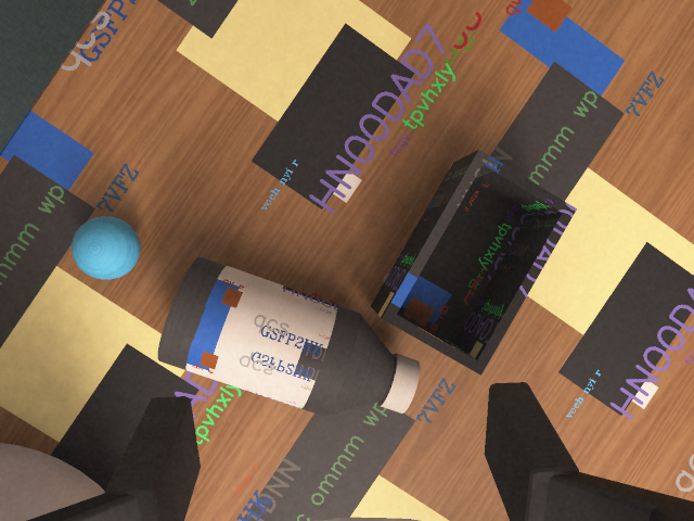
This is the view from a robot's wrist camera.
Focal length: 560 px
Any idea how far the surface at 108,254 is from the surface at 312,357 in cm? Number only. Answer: 12.0
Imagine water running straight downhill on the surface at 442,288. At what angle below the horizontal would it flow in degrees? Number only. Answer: 0
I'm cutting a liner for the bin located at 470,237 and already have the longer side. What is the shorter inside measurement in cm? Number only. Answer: 4.9
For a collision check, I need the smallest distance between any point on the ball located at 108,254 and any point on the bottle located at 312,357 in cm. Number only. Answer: 3.4
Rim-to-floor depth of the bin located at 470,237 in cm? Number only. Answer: 4.6
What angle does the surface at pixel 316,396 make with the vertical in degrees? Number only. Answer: 58
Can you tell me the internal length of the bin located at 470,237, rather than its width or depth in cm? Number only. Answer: 8.8
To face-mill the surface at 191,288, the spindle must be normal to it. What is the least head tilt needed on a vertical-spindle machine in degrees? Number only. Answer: 33
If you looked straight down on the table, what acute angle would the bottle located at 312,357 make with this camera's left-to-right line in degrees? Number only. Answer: 20
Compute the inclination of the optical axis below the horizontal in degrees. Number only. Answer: 85
